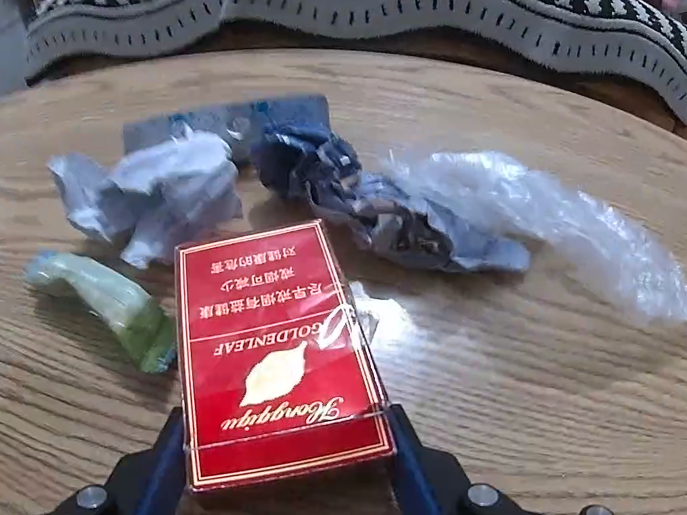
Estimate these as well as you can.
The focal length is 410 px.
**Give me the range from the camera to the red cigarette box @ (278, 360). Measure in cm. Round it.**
12 centimeters

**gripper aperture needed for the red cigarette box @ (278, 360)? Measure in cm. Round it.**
5 centimeters

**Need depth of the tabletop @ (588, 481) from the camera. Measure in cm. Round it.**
11 centimeters

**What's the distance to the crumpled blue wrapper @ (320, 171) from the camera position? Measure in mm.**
153 millimeters

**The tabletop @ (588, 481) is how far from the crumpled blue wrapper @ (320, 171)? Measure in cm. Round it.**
15 centimeters

